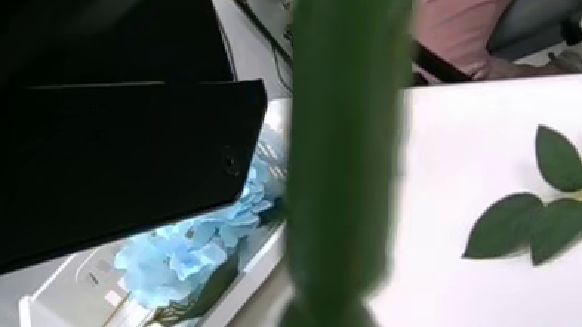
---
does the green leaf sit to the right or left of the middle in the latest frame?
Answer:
right
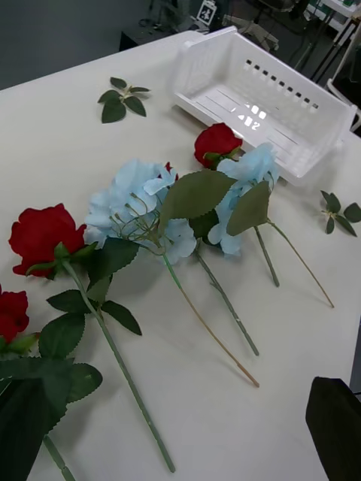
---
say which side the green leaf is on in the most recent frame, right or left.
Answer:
left
